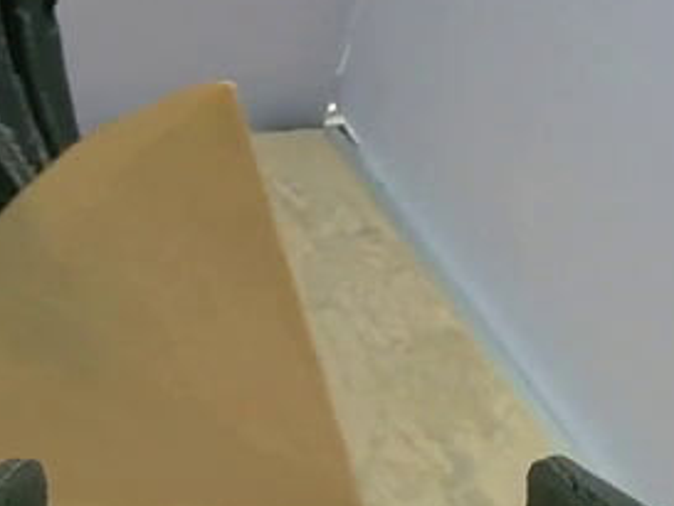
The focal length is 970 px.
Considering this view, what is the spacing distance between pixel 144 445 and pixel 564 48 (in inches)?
22.56

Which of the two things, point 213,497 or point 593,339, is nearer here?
point 213,497

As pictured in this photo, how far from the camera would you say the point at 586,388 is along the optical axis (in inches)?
28.81

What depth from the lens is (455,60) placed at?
829mm

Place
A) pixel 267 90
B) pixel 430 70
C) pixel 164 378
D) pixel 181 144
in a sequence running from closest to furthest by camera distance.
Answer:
1. pixel 181 144
2. pixel 164 378
3. pixel 430 70
4. pixel 267 90

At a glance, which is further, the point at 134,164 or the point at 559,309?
the point at 559,309

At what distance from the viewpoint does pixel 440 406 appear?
2.355 feet

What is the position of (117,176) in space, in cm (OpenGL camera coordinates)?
(-4.3, 1.5, -19.2)

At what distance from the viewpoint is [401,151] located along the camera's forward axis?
0.907 meters

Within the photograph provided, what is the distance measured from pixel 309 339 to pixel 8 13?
0.092m

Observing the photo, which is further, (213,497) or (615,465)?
(615,465)

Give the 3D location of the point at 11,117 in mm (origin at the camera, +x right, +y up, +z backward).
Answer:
(-66, 27, -198)

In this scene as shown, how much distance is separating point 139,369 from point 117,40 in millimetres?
676

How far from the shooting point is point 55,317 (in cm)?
21.0

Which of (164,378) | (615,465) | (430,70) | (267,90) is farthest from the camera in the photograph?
(267,90)

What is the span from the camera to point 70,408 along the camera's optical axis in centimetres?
22.2

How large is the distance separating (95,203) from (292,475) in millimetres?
75

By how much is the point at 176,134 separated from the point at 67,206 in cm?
3.0

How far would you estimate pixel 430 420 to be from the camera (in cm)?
70.4

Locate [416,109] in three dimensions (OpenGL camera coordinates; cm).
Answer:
(6.9, 12.4, -88.1)

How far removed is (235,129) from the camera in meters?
0.183

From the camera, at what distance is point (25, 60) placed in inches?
8.15

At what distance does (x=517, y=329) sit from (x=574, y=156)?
0.493 ft
